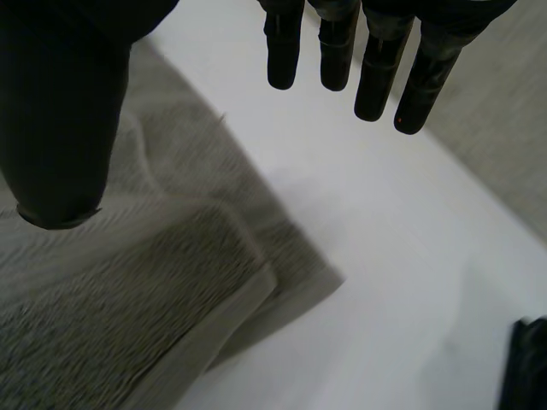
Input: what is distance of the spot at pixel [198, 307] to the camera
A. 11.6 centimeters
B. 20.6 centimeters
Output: B
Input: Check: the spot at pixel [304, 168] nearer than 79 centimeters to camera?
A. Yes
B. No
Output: A
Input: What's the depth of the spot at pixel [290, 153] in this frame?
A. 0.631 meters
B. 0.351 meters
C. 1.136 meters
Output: B
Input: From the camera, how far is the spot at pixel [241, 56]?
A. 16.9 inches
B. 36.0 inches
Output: A
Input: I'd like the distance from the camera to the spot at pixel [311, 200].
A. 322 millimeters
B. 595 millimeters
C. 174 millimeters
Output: A
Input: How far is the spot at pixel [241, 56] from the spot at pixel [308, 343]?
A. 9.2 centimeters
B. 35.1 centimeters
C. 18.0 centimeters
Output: B
